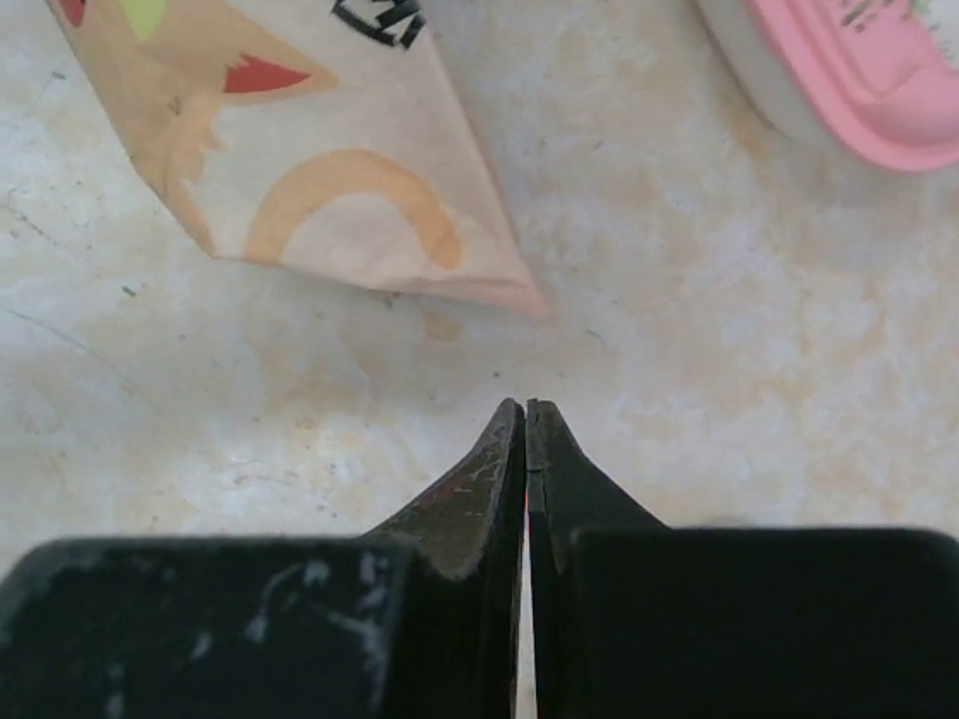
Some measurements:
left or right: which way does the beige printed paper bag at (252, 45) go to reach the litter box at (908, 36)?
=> right
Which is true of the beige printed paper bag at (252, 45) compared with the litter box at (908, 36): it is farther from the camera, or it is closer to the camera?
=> closer
